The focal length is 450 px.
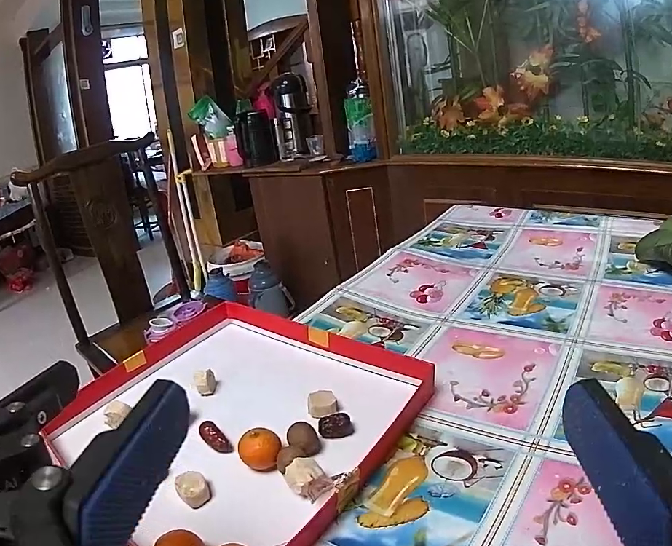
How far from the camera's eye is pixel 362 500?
0.910ft

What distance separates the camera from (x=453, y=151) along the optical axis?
1504 millimetres

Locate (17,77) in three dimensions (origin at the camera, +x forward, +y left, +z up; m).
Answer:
(3.706, 3.612, 2.101)

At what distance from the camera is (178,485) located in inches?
10.92

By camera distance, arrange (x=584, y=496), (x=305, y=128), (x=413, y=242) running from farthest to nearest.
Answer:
(x=305, y=128) → (x=413, y=242) → (x=584, y=496)

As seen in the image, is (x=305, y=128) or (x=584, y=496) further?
(x=305, y=128)

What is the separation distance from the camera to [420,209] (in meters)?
1.633

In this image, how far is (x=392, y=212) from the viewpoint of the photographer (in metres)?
1.712

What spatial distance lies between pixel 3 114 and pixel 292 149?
158.02 inches

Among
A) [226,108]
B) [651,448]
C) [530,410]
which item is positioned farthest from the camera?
[226,108]

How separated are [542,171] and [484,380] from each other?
1.136 m

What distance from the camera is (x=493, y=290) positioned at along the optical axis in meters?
0.524

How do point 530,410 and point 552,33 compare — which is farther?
point 552,33

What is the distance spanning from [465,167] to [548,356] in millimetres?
1179

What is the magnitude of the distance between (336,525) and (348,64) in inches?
68.70

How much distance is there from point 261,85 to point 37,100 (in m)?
3.486

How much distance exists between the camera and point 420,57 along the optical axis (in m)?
1.480

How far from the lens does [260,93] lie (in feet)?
6.661

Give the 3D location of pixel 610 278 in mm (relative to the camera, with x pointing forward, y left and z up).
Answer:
(497, -350, -10)

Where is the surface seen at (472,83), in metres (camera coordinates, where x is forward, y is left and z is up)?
(1.392, -0.460, 0.653)

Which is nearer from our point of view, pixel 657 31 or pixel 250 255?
pixel 657 31

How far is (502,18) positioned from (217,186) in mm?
1567

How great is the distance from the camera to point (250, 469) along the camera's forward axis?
30.7 cm
